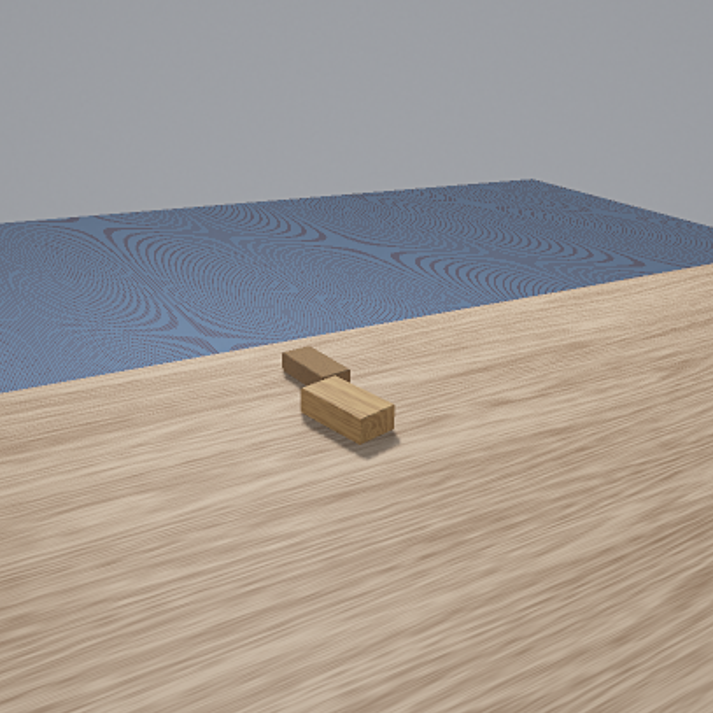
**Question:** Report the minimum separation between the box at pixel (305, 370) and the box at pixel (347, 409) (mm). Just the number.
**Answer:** 9

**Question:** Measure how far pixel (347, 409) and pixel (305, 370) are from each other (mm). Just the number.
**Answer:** 91

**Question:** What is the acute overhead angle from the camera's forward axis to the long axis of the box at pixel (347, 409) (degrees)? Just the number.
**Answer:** 45

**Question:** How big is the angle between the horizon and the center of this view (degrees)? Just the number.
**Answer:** 24

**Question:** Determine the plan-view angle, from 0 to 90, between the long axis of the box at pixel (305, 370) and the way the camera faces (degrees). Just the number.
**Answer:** 39

